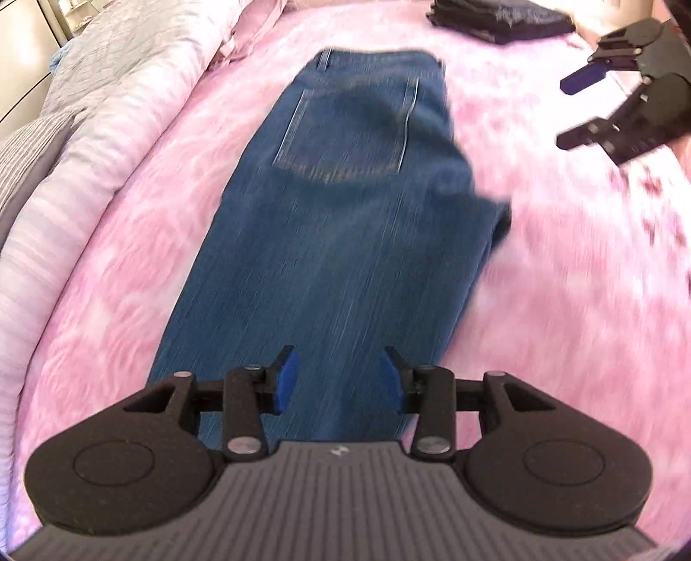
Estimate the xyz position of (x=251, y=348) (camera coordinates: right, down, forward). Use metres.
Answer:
(-0.068, 0.042, 0.229)

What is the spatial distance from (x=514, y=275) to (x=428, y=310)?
3.21 inches

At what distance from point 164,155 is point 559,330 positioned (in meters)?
0.53

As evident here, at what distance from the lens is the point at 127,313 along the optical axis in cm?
27.5

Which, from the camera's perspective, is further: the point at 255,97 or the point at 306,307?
the point at 255,97

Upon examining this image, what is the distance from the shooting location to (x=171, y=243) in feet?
1.01

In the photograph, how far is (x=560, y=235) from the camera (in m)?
0.23

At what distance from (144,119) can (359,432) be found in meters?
0.53

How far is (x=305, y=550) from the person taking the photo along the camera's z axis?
0.04 m

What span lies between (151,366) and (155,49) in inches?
21.46

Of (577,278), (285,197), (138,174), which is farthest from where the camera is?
(138,174)

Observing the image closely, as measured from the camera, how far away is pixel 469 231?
226 millimetres

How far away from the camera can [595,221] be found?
0.23 metres

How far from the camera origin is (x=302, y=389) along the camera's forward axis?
20.8cm

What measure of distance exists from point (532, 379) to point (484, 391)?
0.444 ft

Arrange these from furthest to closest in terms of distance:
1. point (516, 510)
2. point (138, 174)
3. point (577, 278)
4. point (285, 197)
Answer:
point (138, 174)
point (285, 197)
point (577, 278)
point (516, 510)

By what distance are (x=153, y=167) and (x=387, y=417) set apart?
449 millimetres

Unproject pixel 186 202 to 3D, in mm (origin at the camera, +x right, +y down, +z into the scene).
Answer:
(-184, -103, 335)

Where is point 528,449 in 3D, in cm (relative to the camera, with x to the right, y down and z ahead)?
(4.0, 3.5, 5.6)

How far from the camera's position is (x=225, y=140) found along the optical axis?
1.257 ft

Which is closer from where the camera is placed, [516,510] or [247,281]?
[516,510]

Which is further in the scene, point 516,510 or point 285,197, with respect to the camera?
point 285,197

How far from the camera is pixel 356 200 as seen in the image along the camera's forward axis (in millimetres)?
274
